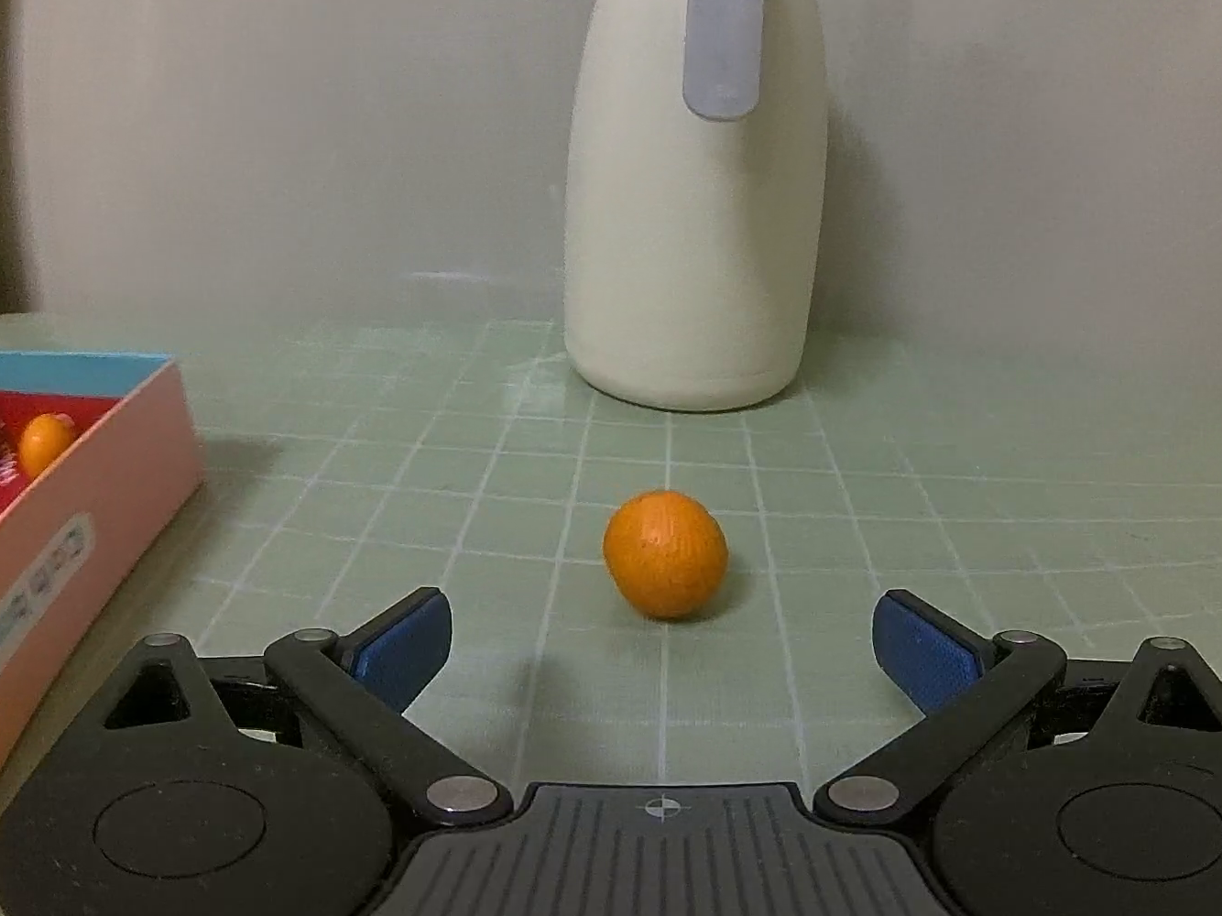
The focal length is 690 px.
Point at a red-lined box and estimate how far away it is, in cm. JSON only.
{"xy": [129, 441], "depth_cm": 19.0}
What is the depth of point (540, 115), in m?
0.400
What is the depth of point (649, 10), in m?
0.243
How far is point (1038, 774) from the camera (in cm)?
5.4
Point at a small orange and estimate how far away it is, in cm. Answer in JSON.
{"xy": [665, 555], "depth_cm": 18.6}
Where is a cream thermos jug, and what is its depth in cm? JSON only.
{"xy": [699, 166], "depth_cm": 26.3}
